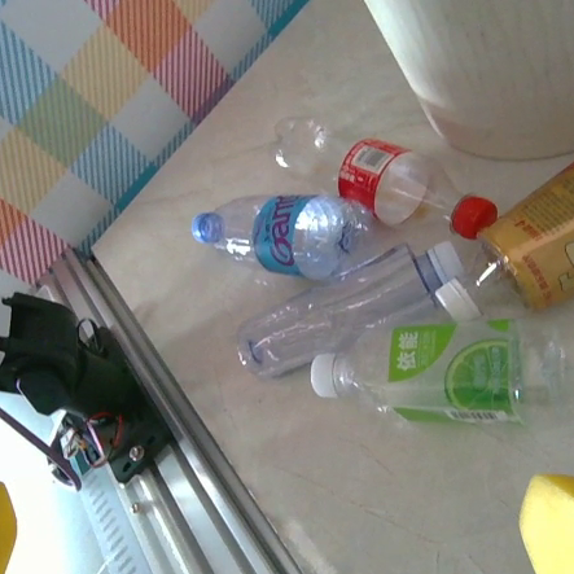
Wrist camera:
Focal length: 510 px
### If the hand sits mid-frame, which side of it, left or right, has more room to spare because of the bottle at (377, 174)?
left

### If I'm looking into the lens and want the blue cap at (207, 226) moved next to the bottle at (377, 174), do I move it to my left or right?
left

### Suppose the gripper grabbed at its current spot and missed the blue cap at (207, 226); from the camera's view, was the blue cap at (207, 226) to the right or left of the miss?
left

